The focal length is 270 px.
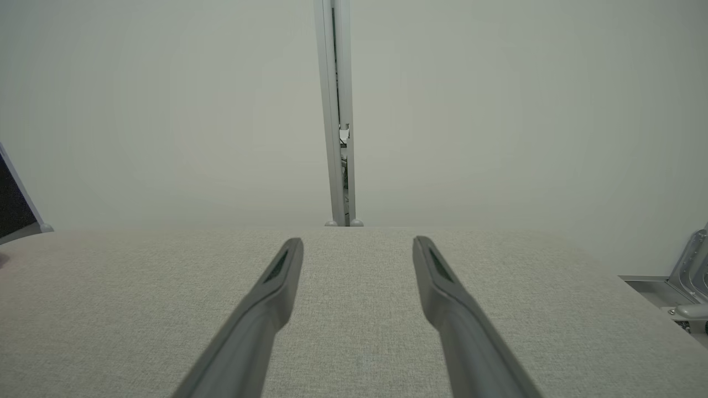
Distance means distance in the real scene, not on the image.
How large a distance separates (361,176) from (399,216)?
0.158 metres

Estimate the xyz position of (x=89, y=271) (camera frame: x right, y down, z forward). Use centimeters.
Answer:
(-36.4, 7.1, 36.4)

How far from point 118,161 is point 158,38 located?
1.181ft

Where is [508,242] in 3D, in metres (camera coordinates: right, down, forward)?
(0.241, 0.035, 0.421)

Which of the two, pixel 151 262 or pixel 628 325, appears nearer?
pixel 628 325

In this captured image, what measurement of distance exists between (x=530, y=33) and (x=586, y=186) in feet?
1.313

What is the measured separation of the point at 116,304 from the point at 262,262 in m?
0.165

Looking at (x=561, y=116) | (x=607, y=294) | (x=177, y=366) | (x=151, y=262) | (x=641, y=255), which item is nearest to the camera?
(x=177, y=366)

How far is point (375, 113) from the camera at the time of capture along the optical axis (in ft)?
2.187

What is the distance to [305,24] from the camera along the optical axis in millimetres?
595

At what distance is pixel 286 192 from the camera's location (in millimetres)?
763

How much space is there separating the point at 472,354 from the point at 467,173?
71.0 cm

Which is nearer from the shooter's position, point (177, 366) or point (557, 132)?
point (177, 366)

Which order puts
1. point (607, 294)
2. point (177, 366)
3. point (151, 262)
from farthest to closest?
point (151, 262) → point (607, 294) → point (177, 366)

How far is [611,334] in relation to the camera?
0.255 metres

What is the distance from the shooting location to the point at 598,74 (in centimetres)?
57.9

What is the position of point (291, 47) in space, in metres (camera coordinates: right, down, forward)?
(-0.140, -0.394, 0.615)

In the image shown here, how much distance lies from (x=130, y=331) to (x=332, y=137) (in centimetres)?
56.6

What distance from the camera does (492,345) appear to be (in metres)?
0.063

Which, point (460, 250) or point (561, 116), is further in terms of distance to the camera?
point (561, 116)

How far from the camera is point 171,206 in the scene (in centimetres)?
80.9

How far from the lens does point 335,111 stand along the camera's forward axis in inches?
26.53

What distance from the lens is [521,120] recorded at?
2.091 feet
